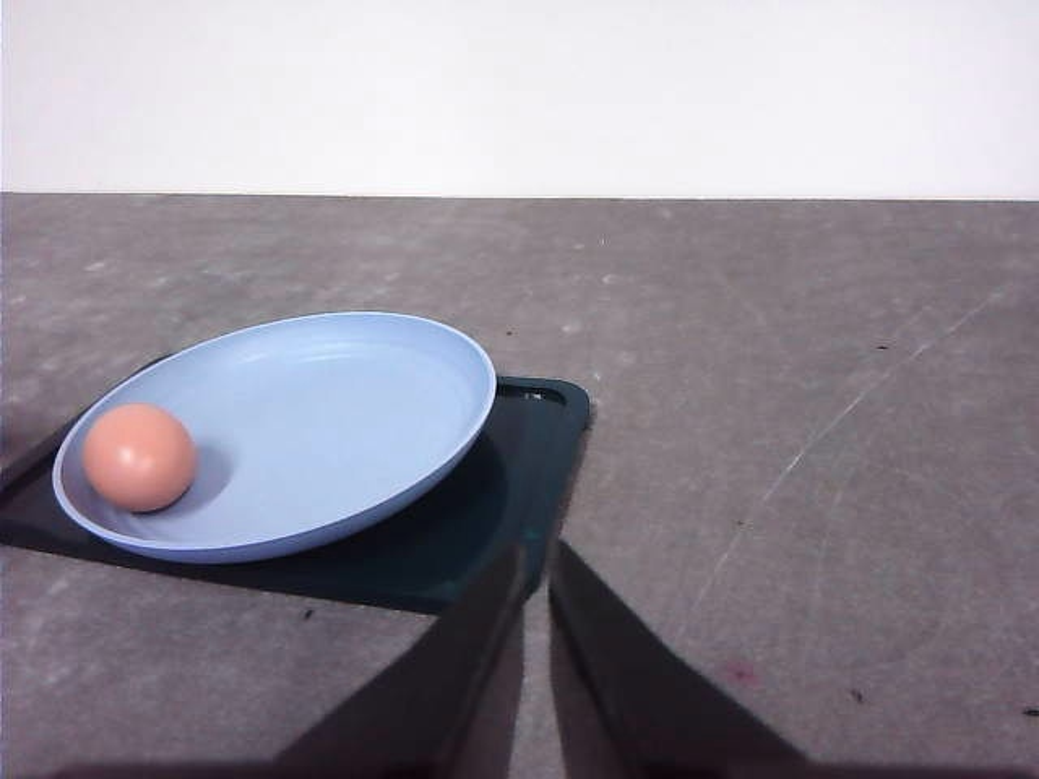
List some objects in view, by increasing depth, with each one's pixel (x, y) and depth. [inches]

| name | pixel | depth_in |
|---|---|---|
| orange ball | [138, 456] | 12.0 |
| black tray | [510, 487] | 13.2 |
| light blue oval plate | [309, 432] | 14.6 |

